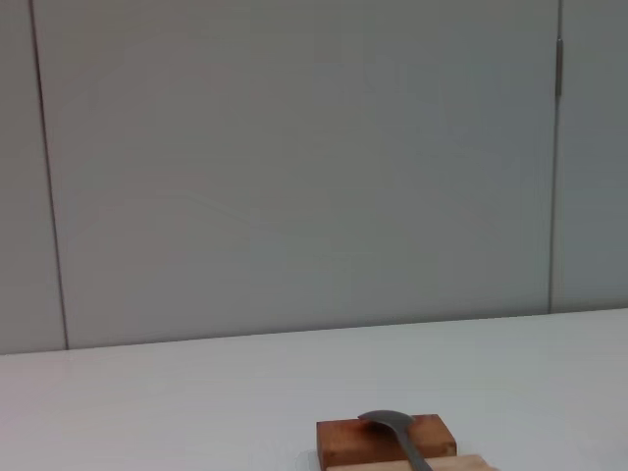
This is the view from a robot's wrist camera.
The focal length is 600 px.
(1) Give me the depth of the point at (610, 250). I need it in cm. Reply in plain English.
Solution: About 51.6cm from the camera.
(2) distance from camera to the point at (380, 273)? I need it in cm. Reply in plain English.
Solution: About 49.3cm.
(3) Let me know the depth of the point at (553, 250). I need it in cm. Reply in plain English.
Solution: I'd estimate 51.0cm.
